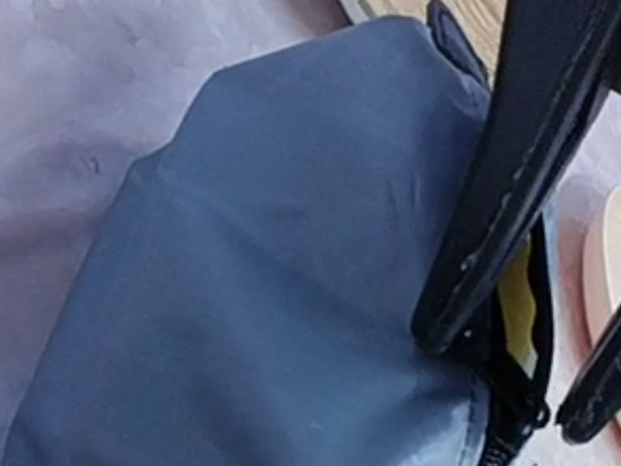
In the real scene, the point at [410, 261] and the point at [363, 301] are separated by 0.9 centimetres, point to point.
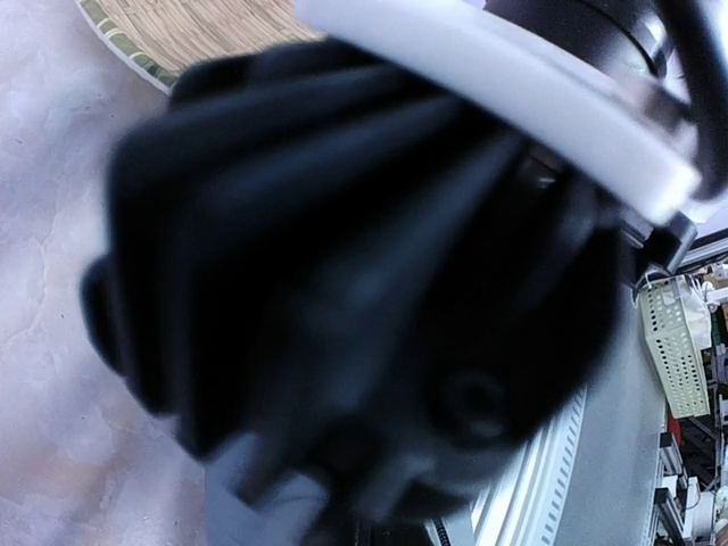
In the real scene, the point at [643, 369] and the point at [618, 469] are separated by 23.3 centimetres, point to point.
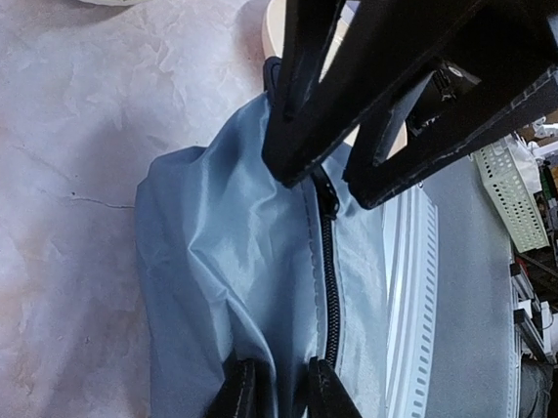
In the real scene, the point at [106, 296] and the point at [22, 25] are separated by 15.8 centimetres, point to point.
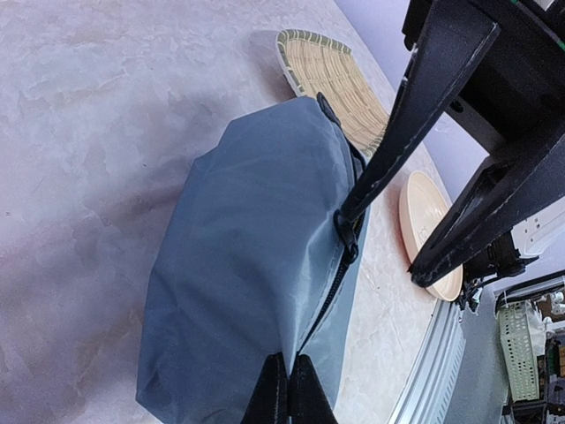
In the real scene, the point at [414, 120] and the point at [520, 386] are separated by 97.2 centimetres, point to point.
